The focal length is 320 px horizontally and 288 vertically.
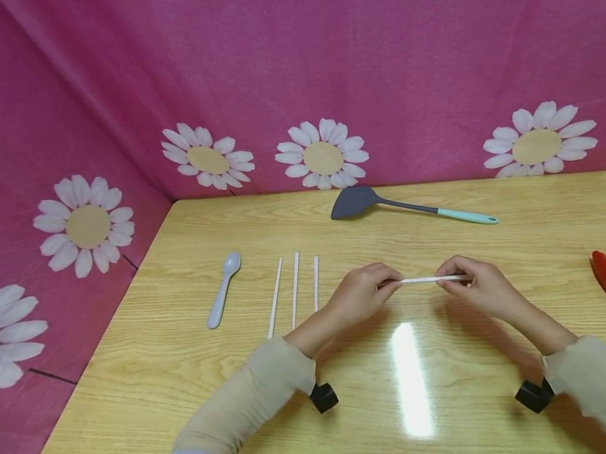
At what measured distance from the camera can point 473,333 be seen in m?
0.438

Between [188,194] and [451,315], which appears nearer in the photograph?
[451,315]

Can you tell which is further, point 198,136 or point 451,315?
point 198,136

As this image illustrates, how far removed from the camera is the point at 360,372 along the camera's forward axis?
0.441m

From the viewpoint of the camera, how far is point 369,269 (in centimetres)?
40.4

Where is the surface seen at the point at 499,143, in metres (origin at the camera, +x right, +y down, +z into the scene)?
(0.364, -0.173, 0.554)

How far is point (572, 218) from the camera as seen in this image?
51.1 centimetres

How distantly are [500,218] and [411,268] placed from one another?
199mm

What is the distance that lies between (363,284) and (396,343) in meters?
0.146

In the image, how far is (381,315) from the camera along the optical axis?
0.488 m

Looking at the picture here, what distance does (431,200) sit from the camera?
1.998 feet

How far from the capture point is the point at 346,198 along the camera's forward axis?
0.657m

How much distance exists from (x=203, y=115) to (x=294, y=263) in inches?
12.76

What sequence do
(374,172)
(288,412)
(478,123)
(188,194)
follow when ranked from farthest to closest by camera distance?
(188,194) > (374,172) > (478,123) > (288,412)

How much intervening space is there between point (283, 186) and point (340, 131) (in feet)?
0.646

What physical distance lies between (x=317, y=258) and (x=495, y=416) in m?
0.359

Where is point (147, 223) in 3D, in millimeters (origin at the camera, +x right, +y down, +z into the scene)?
(-321, -8, 696)

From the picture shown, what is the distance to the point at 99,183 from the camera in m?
0.559

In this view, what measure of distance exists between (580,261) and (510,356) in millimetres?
216

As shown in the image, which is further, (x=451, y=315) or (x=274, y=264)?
(x=274, y=264)

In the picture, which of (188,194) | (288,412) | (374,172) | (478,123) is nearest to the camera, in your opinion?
(288,412)

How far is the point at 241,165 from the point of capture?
0.651 metres

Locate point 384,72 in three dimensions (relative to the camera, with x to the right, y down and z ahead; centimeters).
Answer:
(12.7, -26.7, 48.4)
